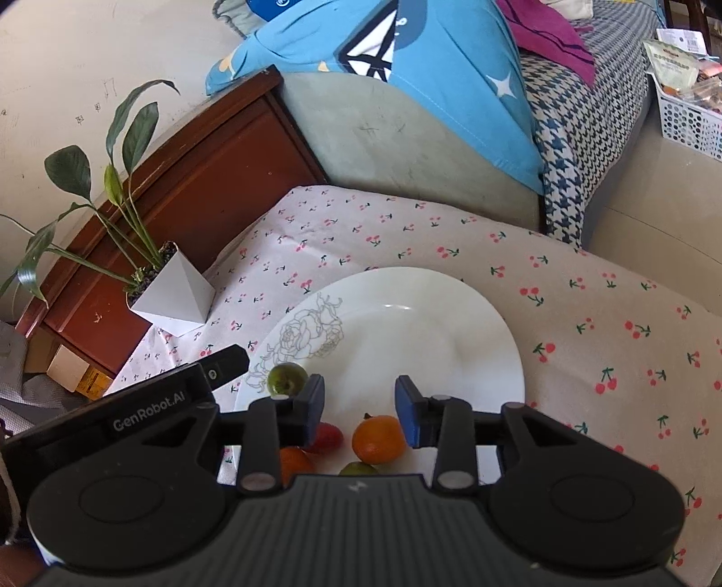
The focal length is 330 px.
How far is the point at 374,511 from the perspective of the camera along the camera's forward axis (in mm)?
49

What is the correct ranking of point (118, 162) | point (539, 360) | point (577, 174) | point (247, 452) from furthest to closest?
point (118, 162) > point (577, 174) > point (539, 360) > point (247, 452)

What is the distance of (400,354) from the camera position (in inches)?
8.73

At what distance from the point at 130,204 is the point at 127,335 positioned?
0.201 metres

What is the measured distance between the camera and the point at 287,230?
0.404 metres

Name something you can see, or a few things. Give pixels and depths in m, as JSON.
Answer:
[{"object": "orange fruit", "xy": [378, 439], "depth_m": 0.167}, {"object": "red fruit", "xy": [327, 438], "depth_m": 0.193}, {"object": "green fruit", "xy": [287, 379], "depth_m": 0.203}, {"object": "plate", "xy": [429, 325], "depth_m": 0.223}]

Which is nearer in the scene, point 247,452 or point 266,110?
point 247,452

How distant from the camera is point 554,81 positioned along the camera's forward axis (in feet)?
0.952

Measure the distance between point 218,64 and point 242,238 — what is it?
39.4cm

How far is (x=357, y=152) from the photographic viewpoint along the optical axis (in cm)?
39.4

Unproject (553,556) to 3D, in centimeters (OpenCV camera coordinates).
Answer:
(3.0, 3.8, 3.3)

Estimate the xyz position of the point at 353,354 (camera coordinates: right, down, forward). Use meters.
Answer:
(-0.002, 0.037, 0.240)

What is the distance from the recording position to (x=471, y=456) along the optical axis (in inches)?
2.55

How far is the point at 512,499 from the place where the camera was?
1.89 inches

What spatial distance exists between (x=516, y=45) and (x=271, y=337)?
1.044 feet

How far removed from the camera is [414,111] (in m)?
0.268

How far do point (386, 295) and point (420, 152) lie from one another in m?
0.165

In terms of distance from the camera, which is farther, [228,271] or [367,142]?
[228,271]
